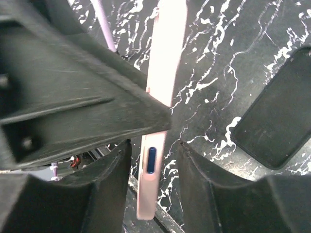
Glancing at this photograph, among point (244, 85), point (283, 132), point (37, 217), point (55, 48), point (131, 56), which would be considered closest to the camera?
point (37, 217)

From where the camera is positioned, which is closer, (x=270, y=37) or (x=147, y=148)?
(x=147, y=148)

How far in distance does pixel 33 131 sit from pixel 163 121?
0.217ft

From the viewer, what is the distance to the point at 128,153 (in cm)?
11.1

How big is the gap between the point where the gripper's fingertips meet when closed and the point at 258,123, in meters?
0.18

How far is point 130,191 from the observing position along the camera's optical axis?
0.285ft

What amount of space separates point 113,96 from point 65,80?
0.02 m

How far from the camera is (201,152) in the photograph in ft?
0.99

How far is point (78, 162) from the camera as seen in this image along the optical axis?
1.476 ft

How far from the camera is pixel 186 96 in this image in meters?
0.32

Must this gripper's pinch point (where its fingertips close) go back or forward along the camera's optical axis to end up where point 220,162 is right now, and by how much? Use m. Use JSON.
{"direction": "forward", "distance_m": 0.135}

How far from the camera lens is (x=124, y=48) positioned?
0.41m

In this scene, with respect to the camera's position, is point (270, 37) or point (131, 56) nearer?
point (270, 37)

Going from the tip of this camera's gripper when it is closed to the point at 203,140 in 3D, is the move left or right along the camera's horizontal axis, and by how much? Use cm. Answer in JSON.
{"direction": "right", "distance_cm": 7.7}

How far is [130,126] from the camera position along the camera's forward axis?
103mm

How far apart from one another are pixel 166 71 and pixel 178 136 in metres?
0.23

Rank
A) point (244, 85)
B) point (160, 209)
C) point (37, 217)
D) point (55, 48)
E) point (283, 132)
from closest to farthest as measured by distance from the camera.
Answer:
point (37, 217) → point (55, 48) → point (283, 132) → point (244, 85) → point (160, 209)

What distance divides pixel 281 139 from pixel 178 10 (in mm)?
224

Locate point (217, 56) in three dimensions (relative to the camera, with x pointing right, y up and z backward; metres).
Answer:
(0.096, 0.097, -0.297)

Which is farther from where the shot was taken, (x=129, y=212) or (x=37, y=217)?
(x=129, y=212)

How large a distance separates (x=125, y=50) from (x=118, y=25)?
0.218 feet

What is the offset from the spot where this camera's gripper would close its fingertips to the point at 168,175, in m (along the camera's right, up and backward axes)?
(0.022, -0.080, -0.180)

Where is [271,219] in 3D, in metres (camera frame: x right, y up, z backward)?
(0.019, -0.017, -0.031)

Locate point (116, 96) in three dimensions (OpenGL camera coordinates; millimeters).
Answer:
(-20, 11, -96)

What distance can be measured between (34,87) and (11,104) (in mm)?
12

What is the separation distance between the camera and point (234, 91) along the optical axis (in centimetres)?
28.0

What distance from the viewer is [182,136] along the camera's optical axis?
0.32 metres
